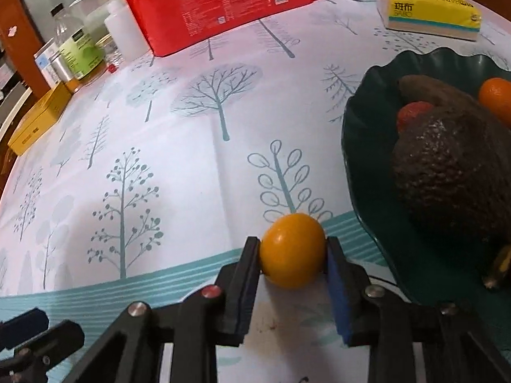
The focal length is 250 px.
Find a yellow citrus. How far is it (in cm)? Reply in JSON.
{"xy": [291, 252], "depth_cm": 10.2}
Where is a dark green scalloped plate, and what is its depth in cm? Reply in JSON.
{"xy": [432, 271], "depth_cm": 9.7}
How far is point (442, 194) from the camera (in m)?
0.087
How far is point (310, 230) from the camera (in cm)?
10.8
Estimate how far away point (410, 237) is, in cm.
10.6
